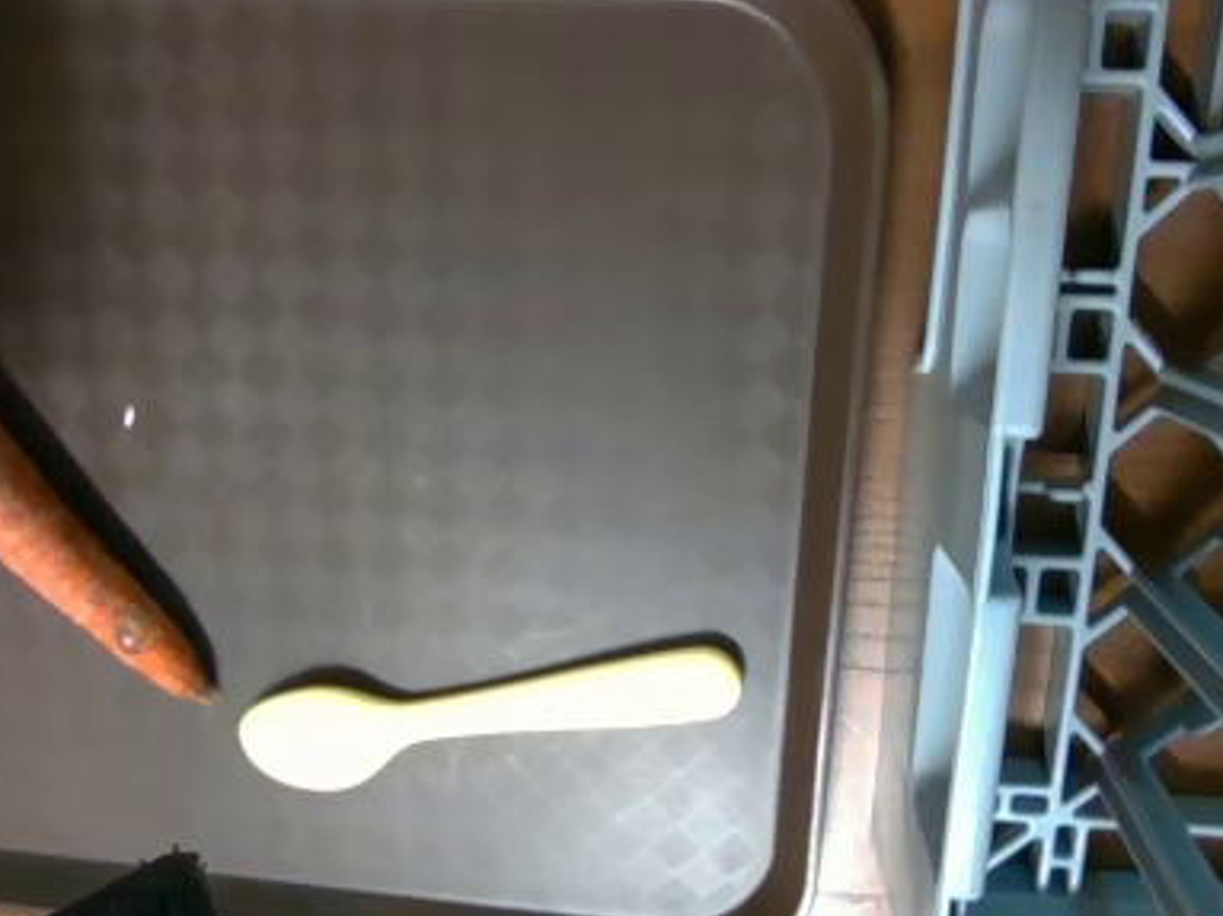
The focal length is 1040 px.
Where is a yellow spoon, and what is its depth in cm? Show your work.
Pixel: (324, 735)
Opposite edges: (244, 747), (740, 693)
Apparent span = sqrt((740 - 244)^2 + (747 - 693)^2) = 499 px
Actual span ≈ 15.8 cm
Depth = focal length * actual span / apparent span = 1040 * 15.8 / 499 = 32.9 cm
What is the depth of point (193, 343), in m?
0.295
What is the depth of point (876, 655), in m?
0.300
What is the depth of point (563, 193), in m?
0.272
